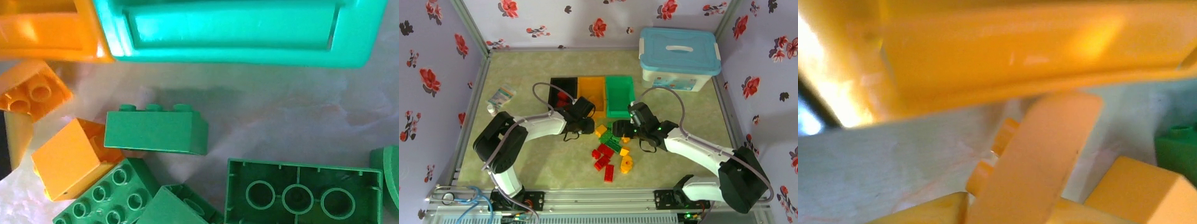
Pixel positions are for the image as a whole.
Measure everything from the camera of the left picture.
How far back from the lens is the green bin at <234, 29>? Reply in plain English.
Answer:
That's 0.14 m.
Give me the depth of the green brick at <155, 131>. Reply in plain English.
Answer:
0.15 m.
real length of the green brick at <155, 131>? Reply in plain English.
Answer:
Approximately 0.06 m.
